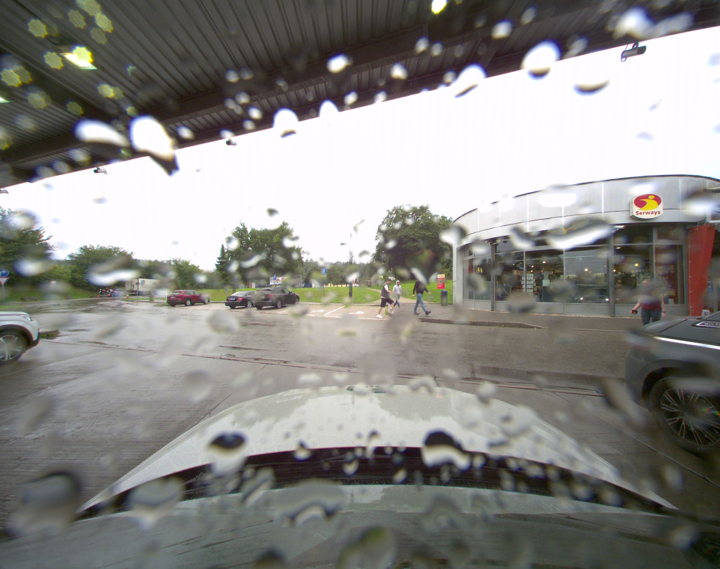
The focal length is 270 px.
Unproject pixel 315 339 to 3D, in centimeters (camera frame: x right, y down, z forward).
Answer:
(-141, 161, 773)

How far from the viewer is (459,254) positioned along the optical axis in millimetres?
16811

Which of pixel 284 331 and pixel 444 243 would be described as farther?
pixel 444 243

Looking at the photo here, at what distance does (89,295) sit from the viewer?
174 feet

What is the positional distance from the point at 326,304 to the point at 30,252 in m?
50.0

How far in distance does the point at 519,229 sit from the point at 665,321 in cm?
1100

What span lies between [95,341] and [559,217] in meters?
17.3

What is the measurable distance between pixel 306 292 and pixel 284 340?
78.1 ft

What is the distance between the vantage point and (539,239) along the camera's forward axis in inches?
538

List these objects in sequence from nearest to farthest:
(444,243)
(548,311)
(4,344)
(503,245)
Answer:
1. (4,344)
2. (548,311)
3. (503,245)
4. (444,243)

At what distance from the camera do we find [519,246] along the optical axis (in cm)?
1580

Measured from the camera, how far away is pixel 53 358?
5.95 meters

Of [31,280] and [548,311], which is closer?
[548,311]

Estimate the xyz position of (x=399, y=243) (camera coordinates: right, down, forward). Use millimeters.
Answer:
(6362, -7167, 49631)

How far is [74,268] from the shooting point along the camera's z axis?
51.5 meters

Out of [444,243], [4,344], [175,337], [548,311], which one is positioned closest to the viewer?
[4,344]

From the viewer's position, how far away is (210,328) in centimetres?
1021

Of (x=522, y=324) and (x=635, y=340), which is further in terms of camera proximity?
(x=522, y=324)

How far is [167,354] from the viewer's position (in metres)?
6.18

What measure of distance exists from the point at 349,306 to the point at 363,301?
346 cm

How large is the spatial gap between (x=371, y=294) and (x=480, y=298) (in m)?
13.2

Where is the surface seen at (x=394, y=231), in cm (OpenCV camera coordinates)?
(499, -843, 4488)

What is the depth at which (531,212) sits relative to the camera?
12.1 metres
